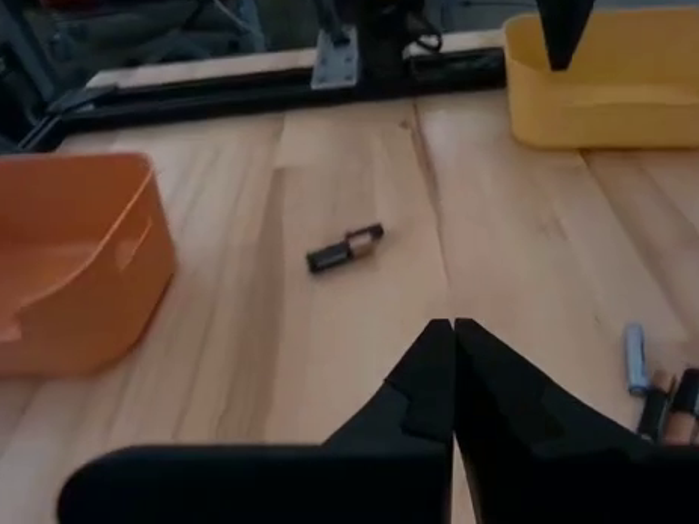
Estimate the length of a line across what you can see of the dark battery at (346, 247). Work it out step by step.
Actual size ≈ 6.3 cm
Edge pixels: (308, 265), (384, 231)
Size in the image = sqrt((384 - 308)^2 + (265 - 231)^2) = 83 px
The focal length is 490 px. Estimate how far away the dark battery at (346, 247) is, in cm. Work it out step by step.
Depth = focal length * actual size / size in the image = 490 * 6.3 / 83 = 37.2 cm
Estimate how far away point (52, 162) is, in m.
0.343
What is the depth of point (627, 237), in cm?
35.0
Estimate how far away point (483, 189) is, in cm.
40.7
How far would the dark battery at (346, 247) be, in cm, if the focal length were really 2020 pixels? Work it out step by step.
Depth = focal length * actual size / size in the image = 2020 * 6.3 / 83 = 153.3 cm
